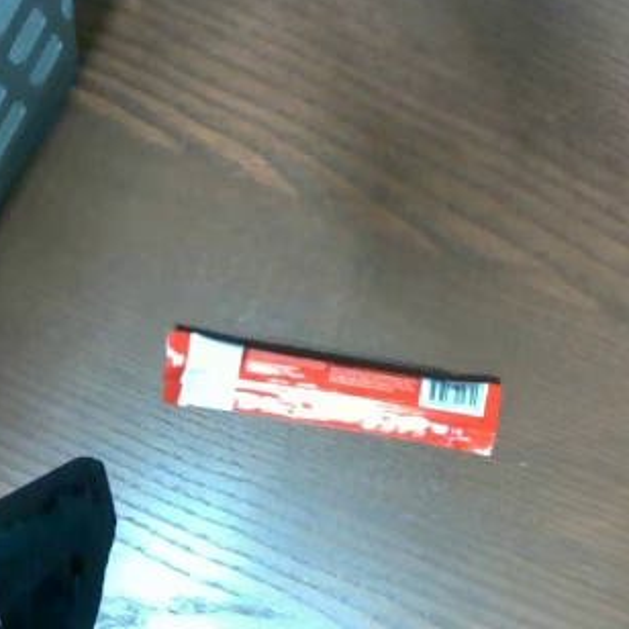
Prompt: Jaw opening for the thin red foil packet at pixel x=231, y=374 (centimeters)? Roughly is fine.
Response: 3cm

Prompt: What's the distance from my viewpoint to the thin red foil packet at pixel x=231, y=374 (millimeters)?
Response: 312mm

